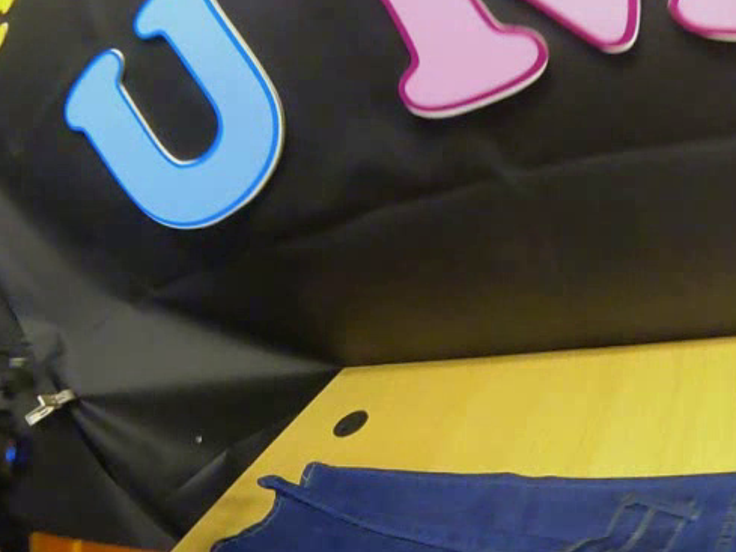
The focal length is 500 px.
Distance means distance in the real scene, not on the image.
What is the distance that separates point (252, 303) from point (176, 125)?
0.989 feet

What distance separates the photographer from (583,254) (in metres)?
0.39

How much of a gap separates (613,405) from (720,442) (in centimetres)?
12.4

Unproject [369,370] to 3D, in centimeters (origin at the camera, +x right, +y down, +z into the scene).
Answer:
(0.1, 17.1, 75.6)

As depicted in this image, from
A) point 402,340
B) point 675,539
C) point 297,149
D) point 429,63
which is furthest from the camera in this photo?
point 402,340

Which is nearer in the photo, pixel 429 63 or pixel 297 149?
pixel 429 63

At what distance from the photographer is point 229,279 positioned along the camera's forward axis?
65.3 cm

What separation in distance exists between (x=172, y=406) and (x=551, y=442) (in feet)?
2.45

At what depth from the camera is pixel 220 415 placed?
0.89 meters

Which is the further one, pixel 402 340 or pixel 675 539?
pixel 402 340

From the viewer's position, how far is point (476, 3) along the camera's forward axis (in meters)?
0.30

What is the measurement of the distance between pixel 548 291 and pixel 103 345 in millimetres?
816

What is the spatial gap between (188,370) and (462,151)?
0.70 meters

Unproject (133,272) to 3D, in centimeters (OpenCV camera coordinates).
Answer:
(-40.8, -2.5, 76.7)

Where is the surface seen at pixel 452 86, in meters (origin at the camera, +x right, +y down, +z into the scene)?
(0.057, -0.173, 0.353)

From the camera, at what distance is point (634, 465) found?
322mm

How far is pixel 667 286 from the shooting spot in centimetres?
36.3

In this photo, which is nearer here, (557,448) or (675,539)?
(675,539)

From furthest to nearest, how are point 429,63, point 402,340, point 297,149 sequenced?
point 402,340 → point 297,149 → point 429,63

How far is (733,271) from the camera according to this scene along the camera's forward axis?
0.32 m

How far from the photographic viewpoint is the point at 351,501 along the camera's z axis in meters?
0.46

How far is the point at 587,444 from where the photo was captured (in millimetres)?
376

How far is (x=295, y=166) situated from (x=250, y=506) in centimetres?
46.7
